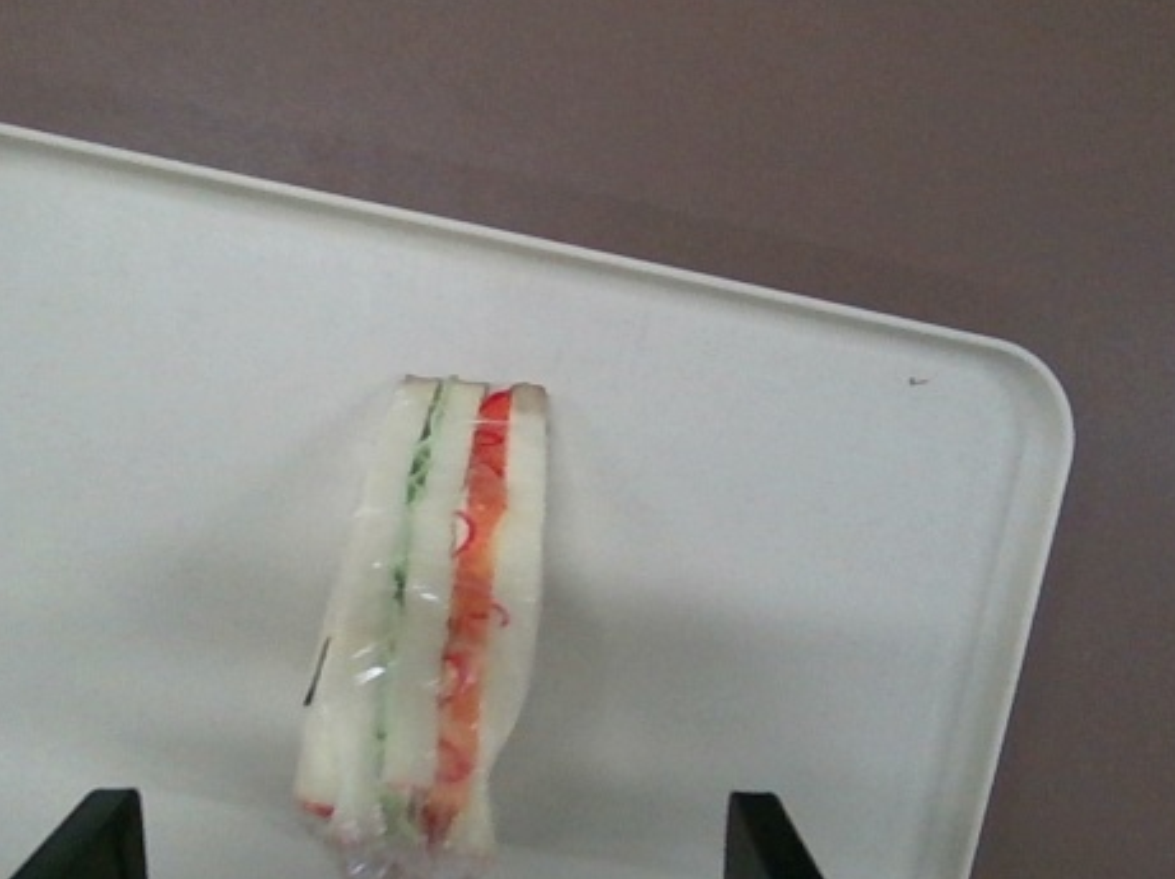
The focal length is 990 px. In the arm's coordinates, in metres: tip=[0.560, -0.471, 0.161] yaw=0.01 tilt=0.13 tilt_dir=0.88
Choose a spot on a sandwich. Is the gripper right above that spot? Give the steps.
Sandwich: at (421, 630)
Where the gripper would land: (439, 674)
Gap right in the image ~ -0.004 m
Gap up in the image ~ 0.011 m
Image right, in the arm's axes = (cos(yaw), sin(yaw)) = (cos(0.01), sin(0.01)) = (1.000, 0.010)
Image up, in the arm's axes = (-sin(yaw), cos(yaw)) = (-0.010, 1.000)
Move = gap right * image right + gap up * image up = -0.004 * (1.000, 0.010) + 0.011 * (-0.010, 1.000) = (-0.004, 0.011) m
Goal = tip + move = (0.560, -0.471) + (-0.004, 0.011) = (0.556, -0.460) m
Length of the move = sqrt((-0.004)**2 + 0.011**2) = 0.012 m
Lined up (within 0.02 m)? 0.012 < 0.02, so yes
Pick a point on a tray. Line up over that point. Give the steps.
Tray: at (29, 375)
Where the gripper would land: (439, 674)
Gap right in the image ~ -0.123 m
Gap up in the image ~ 0.079 m
Image right, in the arm's axes = (cos(yaw), sin(yaw)) = (cos(0.01), sin(0.01)) = (1.000, 0.010)
Image up, in the arm's axes = (-sin(yaw), cos(yaw)) = (-0.010, 1.000)
Move = gap right * image right + gap up * image up = -0.123 * (1.000, 0.010) + 0.079 * (-0.010, 1.000) = (-0.124, 0.078) m
Goal = tip + move = (0.560, -0.471) + (-0.124, 0.078) = (0.436, -0.393) m
Length of the move = sqrt((-0.124)**2 + 0.078**2) = 0.146 m
Lined up to begin with (within 0.02 m)? 0.146 >= 0.02, so no
